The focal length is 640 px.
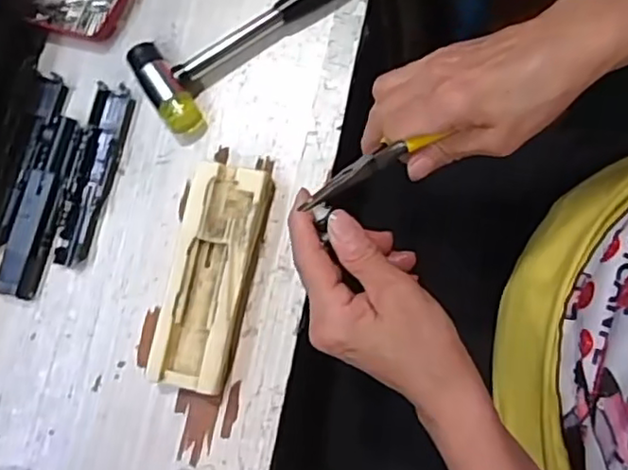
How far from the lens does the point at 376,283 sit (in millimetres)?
308

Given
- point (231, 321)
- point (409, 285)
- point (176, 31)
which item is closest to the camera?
point (409, 285)

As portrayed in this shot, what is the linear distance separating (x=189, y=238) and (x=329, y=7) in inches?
7.20

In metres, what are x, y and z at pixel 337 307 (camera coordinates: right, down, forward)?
(0.011, 0.035, 0.305)

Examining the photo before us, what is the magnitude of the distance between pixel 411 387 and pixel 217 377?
129 millimetres

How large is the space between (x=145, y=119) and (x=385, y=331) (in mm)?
230

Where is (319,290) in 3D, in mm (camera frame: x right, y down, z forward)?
(3, 27, 309)

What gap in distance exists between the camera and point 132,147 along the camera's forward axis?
0.431m

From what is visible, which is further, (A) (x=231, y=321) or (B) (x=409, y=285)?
(A) (x=231, y=321)

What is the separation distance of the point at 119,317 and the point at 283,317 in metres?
0.104

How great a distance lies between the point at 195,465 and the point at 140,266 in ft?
0.423

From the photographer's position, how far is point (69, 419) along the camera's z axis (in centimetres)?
40.8

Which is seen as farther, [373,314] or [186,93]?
[186,93]

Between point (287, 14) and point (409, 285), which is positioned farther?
point (287, 14)

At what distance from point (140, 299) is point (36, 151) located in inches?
4.68

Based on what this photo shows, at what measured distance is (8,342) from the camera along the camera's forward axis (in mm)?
418

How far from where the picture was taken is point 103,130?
1.406 ft

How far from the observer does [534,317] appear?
0.417 meters

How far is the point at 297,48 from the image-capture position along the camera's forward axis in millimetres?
432

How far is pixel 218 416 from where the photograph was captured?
15.79 inches

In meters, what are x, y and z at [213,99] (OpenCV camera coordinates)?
(-0.067, -0.091, 0.430)

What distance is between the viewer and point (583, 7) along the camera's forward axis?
1.039 feet

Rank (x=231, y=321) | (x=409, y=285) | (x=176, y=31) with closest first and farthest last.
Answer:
(x=409, y=285) → (x=231, y=321) → (x=176, y=31)
